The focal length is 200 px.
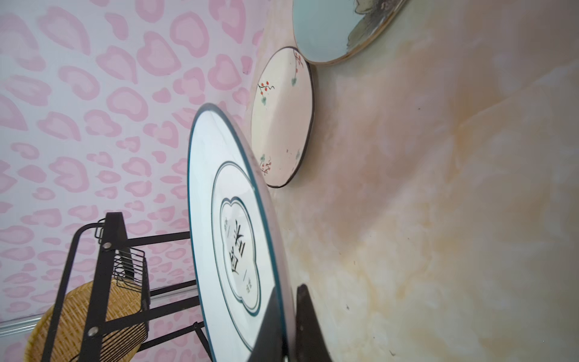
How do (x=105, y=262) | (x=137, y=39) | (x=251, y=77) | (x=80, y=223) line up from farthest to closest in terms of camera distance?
(x=80, y=223), (x=251, y=77), (x=137, y=39), (x=105, y=262)

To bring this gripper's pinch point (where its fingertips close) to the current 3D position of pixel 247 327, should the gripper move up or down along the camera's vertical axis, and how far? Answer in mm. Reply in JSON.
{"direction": "down", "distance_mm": 48}

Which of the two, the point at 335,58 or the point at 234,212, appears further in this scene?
the point at 335,58

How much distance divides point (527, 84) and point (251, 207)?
0.556 ft

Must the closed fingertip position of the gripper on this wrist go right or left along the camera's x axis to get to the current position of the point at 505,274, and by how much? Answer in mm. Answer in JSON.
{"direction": "right", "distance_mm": 129}

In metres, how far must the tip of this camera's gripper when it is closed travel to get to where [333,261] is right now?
0.159

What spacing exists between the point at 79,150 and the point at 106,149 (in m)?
0.049

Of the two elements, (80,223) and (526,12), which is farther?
(80,223)

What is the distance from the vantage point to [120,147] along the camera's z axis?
0.487 m

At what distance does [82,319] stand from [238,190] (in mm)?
503

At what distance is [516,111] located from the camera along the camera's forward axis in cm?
11.6

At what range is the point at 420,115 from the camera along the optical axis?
0.159 metres

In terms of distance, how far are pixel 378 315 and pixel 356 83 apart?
216mm

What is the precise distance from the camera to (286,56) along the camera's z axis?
11.99 inches

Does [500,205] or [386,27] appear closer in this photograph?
[500,205]

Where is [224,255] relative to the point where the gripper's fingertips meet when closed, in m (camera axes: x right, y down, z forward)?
(-0.055, 0.010, 0.085)

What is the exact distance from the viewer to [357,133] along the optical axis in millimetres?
212

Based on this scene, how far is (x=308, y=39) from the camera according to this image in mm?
253

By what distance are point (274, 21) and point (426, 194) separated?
15.10 inches

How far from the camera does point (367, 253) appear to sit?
0.654ft

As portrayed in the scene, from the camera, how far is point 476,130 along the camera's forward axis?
130mm

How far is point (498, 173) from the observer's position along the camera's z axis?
4.79 inches

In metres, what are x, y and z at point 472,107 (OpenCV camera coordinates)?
(0.121, -0.046, 0.132)

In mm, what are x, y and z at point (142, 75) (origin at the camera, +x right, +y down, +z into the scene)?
(-300, -206, 416)

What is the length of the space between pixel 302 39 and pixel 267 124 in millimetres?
146

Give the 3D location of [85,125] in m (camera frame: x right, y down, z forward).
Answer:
(-0.434, -0.115, 0.433)

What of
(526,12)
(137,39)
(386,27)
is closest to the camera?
(526,12)
